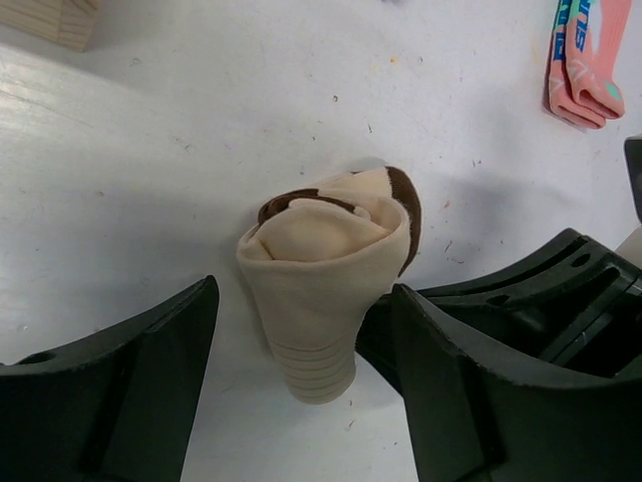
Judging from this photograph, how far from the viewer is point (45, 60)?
0.406ft

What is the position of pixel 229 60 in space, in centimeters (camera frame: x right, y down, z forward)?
(-3.6, -7.3, 15.7)

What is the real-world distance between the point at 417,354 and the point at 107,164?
0.12 meters

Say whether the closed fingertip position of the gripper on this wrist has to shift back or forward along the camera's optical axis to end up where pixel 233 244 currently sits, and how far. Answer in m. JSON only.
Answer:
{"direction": "forward", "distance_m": 0.020}

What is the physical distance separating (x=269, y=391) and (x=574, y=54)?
0.987 ft

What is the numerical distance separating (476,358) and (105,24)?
0.15 meters

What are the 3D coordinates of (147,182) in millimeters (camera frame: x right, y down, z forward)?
(-64, -23, 146)

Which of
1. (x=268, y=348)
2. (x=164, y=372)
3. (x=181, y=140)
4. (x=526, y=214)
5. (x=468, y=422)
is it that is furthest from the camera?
(x=526, y=214)

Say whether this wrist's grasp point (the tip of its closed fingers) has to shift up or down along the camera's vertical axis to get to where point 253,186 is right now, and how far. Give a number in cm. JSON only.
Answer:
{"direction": "up", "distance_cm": 4.3}

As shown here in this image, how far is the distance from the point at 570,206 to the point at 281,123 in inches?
11.56

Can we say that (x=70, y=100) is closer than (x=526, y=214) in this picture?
Yes

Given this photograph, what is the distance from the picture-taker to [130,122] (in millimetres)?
140

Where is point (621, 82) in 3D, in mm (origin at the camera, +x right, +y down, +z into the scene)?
(286, -152, 368)

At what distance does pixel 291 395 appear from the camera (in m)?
0.20

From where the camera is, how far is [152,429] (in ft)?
0.31

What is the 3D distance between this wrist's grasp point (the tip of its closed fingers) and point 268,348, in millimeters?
53

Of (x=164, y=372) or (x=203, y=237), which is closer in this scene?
(x=164, y=372)

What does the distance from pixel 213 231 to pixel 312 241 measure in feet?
0.15

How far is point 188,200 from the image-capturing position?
15.6 centimetres

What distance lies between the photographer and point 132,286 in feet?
0.49

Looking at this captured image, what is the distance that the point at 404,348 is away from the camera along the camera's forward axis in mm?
127

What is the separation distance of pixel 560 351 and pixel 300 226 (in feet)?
0.35

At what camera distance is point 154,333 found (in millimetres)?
93

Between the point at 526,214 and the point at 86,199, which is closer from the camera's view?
the point at 86,199

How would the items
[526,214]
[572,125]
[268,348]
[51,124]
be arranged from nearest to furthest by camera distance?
[51,124] → [268,348] → [526,214] → [572,125]

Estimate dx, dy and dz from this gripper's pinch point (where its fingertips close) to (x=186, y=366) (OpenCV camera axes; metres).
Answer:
(-0.033, 0.018, -0.035)

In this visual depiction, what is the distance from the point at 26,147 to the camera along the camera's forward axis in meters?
0.12
